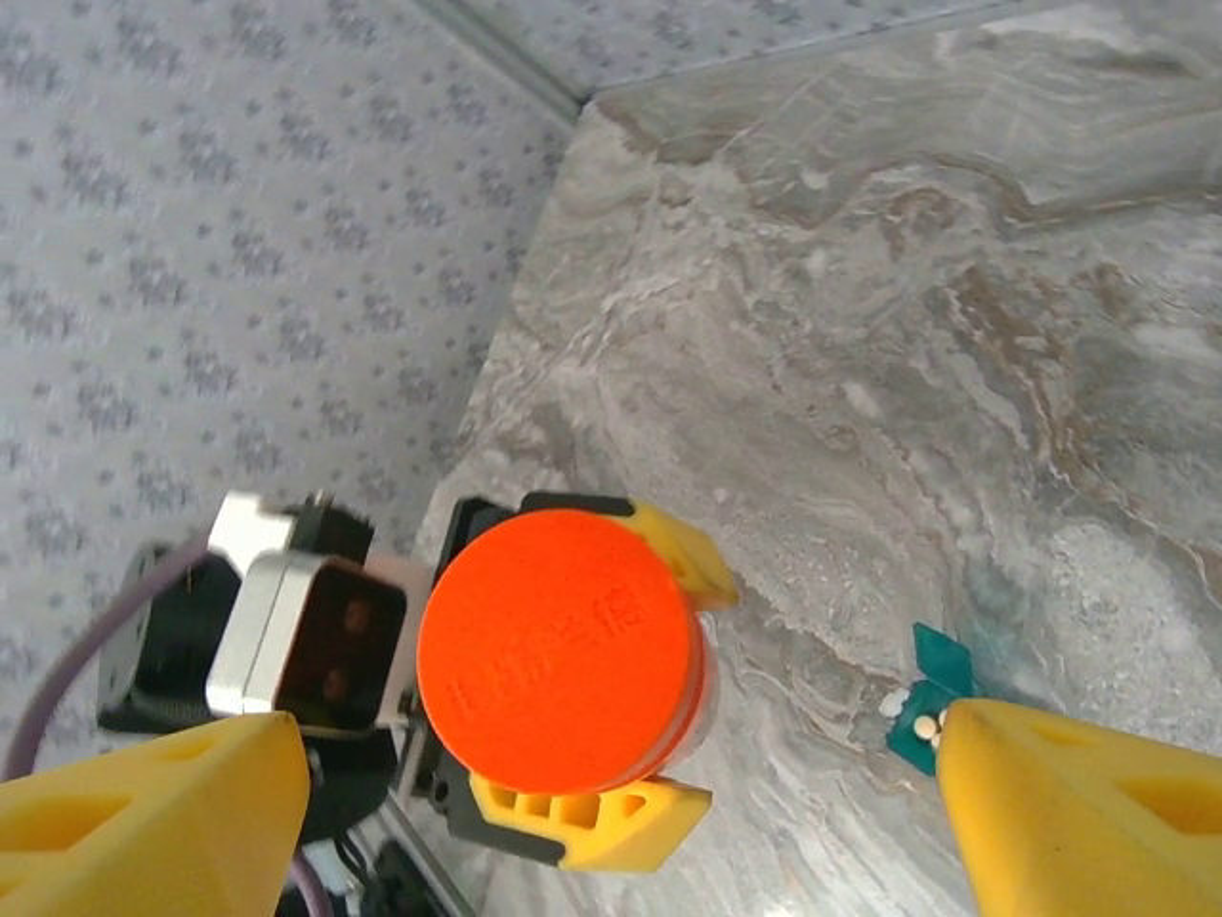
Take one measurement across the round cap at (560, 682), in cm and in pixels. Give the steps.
True span ≈ 4.9 cm
Opposite edges: (560, 511), (560, 795)
Span in the image = 795 - 511 = 284 px
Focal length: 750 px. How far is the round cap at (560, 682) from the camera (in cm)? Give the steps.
Distance = focal length × true span / span in the image = 750 × 4.9 / 284 = 12.9 cm
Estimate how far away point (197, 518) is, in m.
0.699
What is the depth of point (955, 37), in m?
0.479
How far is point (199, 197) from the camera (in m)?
0.641
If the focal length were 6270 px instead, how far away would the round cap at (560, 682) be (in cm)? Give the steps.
Distance = focal length × true span / span in the image = 6270 × 4.9 / 284 = 108.2 cm
